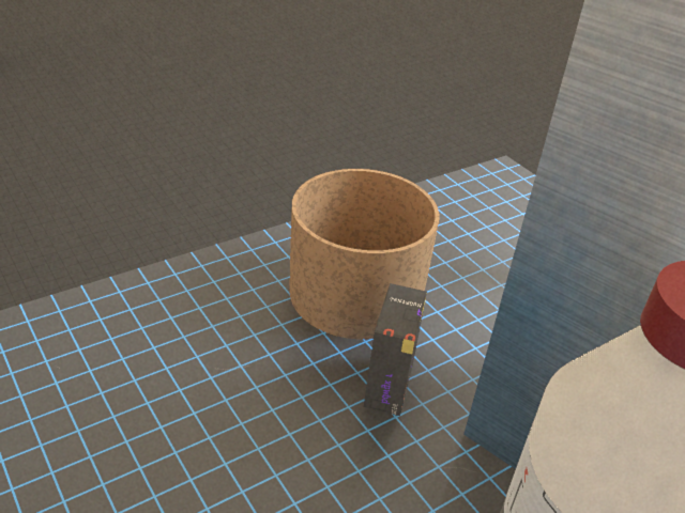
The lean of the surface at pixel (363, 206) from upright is 0°.
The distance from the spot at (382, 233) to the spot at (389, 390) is 5 inches.
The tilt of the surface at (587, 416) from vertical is 28°.
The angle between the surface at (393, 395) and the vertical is 0°.
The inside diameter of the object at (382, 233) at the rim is 3 inches.
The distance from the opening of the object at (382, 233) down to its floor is 2 inches.
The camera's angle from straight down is 52°.
